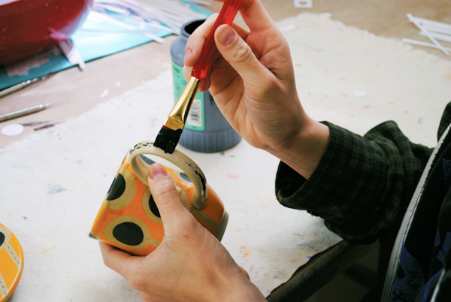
Prompt: How much jaw opening does the ceramic cup located at <140, 206> require in cm? Roughly is fine.
Response: Width-wise, the ceramic cup located at <140, 206> comes in at 8 centimetres.

Prompt: Among the grey plastic jar located at <201, 108> and the ceramic cup handle located at <176, 161>, which one is larger lengthwise?
Response: Between the grey plastic jar located at <201, 108> and the ceramic cup handle located at <176, 161>, the physically larger object is the grey plastic jar.

